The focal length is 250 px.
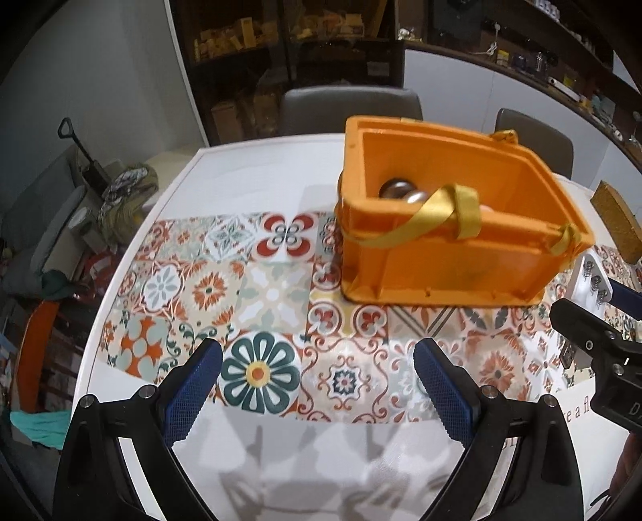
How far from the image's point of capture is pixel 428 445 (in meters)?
0.187

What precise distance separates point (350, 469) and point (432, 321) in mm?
188

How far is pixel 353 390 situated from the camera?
23.0cm

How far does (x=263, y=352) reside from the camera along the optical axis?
261 mm

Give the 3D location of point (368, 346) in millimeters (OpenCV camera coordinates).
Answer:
(55, 80, 257)

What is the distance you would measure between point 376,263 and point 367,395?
0.135 meters

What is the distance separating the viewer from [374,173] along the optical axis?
12.77 inches

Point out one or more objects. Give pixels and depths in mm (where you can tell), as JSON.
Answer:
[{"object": "crate", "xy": [433, 265], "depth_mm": 224}, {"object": "charger", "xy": [594, 281]}, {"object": "round table", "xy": [249, 160], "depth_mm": 507}]

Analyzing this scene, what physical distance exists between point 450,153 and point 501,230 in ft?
0.574

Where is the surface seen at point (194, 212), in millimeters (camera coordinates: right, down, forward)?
(-234, -115, 418)

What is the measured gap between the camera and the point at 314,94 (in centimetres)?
50.8

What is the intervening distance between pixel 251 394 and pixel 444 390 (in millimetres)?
213

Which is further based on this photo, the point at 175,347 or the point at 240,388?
the point at 175,347

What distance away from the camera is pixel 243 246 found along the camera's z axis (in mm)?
355

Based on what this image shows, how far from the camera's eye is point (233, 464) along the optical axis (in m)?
0.189

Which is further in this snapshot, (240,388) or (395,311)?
(395,311)

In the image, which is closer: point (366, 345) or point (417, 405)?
point (417, 405)

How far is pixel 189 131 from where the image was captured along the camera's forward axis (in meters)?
1.195
